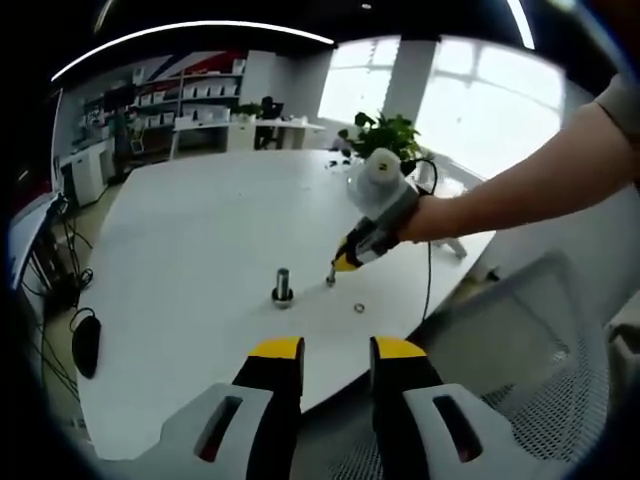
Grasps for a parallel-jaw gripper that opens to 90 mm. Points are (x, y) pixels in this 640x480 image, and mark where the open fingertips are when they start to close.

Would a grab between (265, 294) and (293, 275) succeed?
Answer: Yes

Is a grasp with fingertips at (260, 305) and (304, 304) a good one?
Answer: No

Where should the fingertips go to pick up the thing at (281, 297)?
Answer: [[269, 286], [295, 288]]

